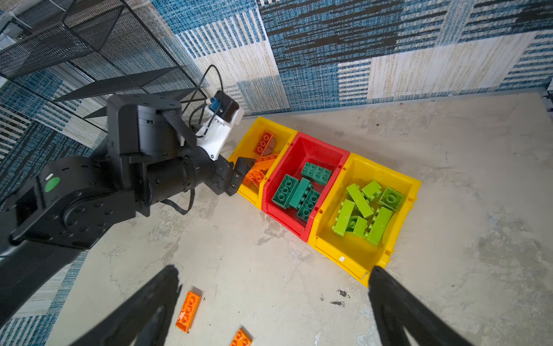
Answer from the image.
Input: so is the red container seen at 308,149 within 80 cm of the fingertips in a straight line or what?
Output: Yes
Input: The studded orange lego seen at 193,299 is the target. Which way does the yellow bin seen at 283,132 have to move in the image to reach it, right or left?
Output: left
Input: Which vertical direction in the frame gets the studded orange lego seen at 193,299 over to the yellow bin seen at 283,132?
Output: up
Input: Does pushing the gripper 90 cm ahead make its fingertips overshoot the yellow bin seen at 283,132?
Output: Yes
